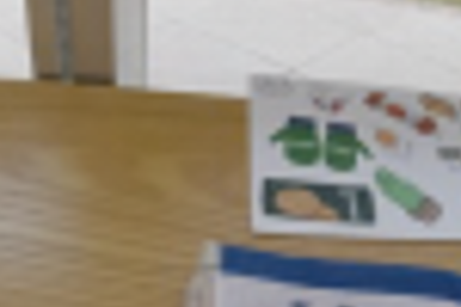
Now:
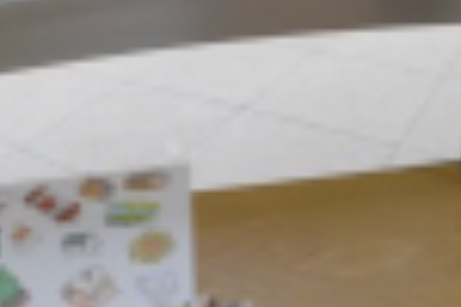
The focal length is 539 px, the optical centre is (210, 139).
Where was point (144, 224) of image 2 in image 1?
out of view
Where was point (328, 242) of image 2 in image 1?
out of view
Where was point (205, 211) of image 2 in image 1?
out of view
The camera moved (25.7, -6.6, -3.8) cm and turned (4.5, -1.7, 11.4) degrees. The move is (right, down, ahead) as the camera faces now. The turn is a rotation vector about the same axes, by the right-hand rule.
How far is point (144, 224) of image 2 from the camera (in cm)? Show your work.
Same point in image 1: out of view, so can't triangulate
Depth by eye ≈ 36.1 cm
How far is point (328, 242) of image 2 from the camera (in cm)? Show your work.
Same point in image 1: out of view, so can't triangulate
Depth by eye ≈ 32.8 cm
